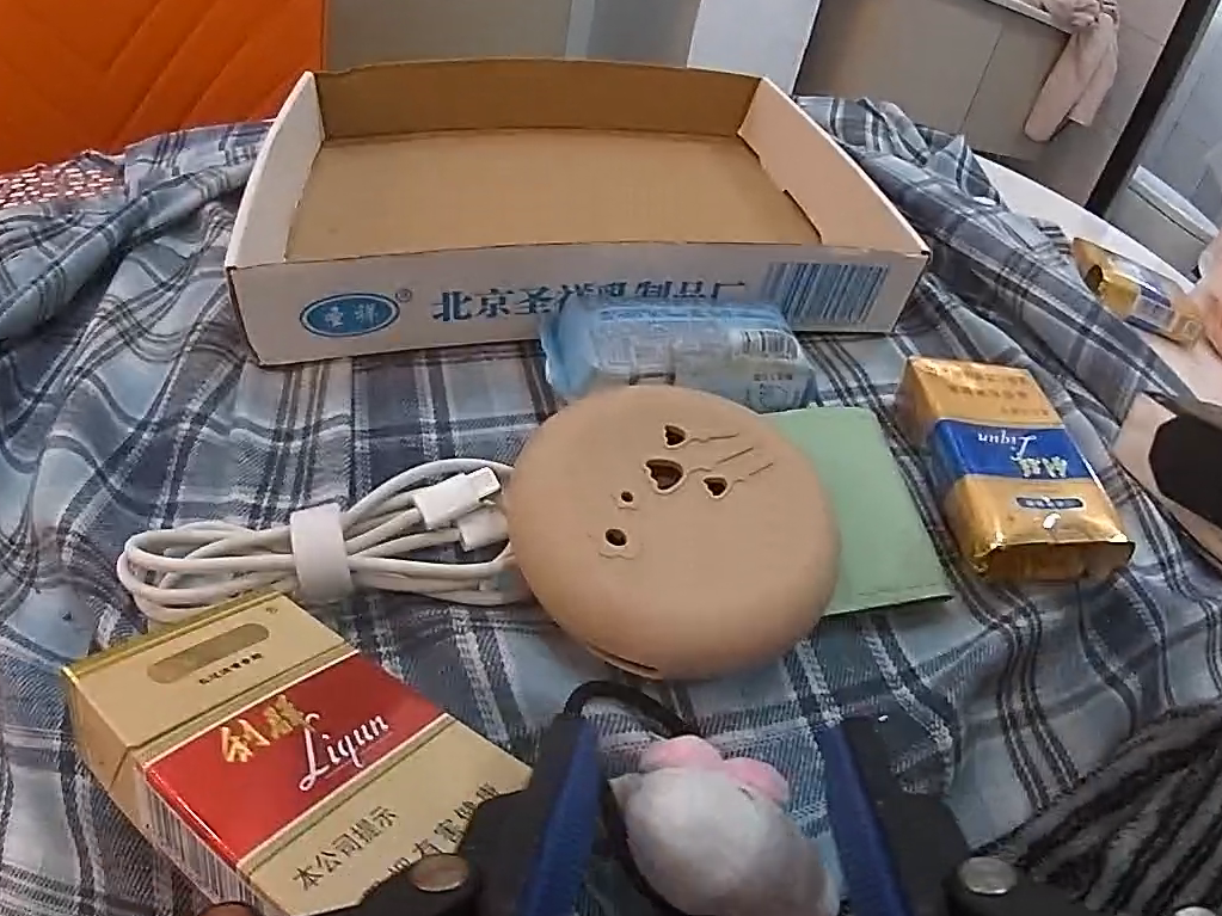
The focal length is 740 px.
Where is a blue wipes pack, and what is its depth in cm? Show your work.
Pixel: (671, 348)
Endpoints: (541, 346), (807, 357)
Apparent size = sqrt((807 - 541)^2 + (357 - 346)^2) = 266 px
Actual size: about 8.0 cm
Distance = focal length * actual size / apparent size = 740 * 8.0 / 266 = 22.3 cm
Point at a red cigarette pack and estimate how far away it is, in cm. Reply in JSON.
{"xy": [289, 766], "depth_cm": 9.9}
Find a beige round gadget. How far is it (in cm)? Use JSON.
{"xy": [683, 539], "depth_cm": 16.8}
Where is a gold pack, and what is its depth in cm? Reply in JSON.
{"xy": [1018, 479], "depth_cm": 20.4}
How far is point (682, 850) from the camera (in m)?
0.11
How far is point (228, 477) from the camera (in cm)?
17.6
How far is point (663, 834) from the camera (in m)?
0.11
